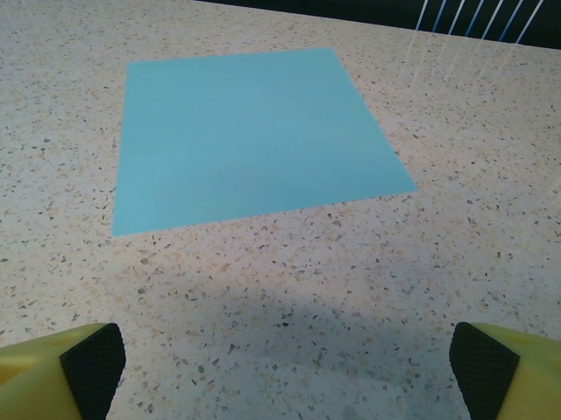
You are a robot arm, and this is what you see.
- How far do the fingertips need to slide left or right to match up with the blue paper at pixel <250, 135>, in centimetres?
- 2.5 cm left
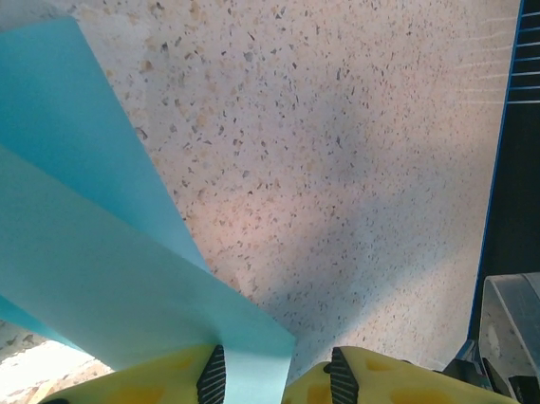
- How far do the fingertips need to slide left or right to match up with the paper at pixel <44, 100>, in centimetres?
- 5.8 cm left
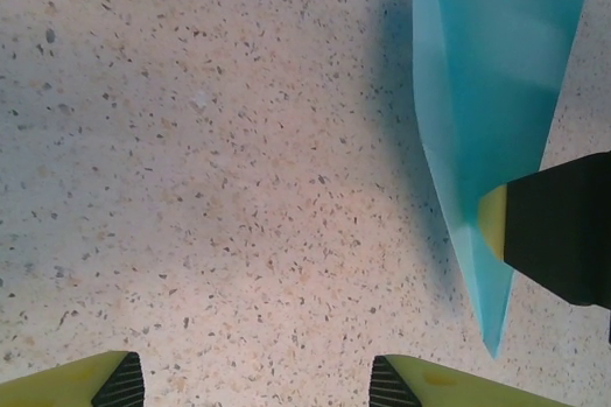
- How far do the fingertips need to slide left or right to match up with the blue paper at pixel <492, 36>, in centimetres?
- 12.6 cm right
